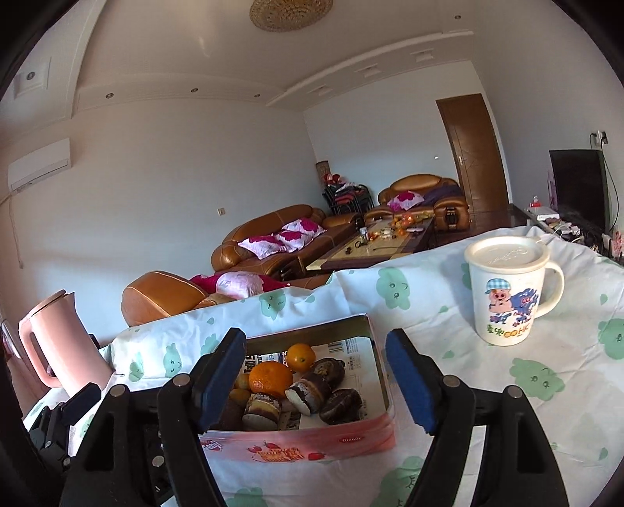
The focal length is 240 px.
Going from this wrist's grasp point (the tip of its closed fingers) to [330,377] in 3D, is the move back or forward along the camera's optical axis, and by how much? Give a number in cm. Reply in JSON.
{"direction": "forward", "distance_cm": 9.2}

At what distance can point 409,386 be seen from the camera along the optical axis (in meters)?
0.08

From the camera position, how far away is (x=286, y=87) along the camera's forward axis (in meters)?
3.14

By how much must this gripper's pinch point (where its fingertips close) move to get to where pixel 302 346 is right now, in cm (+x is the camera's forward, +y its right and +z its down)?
(13.7, -1.6, 5.2)

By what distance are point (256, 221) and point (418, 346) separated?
2.99 metres

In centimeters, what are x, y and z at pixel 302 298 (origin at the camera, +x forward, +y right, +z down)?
(33.9, -1.8, 4.3)

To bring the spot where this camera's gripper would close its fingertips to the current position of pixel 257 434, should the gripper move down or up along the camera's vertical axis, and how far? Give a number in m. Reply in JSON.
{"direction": "down", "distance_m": 0.086}

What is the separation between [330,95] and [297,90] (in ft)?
2.73

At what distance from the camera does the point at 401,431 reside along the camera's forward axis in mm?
156

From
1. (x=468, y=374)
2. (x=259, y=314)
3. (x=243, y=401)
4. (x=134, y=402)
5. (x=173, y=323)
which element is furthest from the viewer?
(x=173, y=323)

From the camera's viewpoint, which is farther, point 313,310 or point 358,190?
point 358,190

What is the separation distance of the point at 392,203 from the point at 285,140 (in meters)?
2.22

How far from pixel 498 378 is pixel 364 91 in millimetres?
4874

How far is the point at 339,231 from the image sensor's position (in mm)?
3216

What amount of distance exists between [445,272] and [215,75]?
11.020 ft

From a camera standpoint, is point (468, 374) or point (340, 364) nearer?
point (468, 374)

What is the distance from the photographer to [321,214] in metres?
3.92

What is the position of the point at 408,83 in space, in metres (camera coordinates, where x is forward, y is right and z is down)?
(3.081, 1.682, -3.304)

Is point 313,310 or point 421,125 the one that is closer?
point 313,310

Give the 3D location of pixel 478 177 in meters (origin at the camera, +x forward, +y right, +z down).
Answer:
(3.214, 2.837, -1.583)

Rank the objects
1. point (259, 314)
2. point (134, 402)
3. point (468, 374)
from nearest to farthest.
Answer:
point (134, 402) < point (468, 374) < point (259, 314)

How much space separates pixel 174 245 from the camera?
2.31 meters

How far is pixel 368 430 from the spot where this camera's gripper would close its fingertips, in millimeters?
81

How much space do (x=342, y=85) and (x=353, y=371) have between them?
4645 mm

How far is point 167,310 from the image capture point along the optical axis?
1066 mm

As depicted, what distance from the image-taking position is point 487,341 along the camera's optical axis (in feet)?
0.67

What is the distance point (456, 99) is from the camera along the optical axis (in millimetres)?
2811
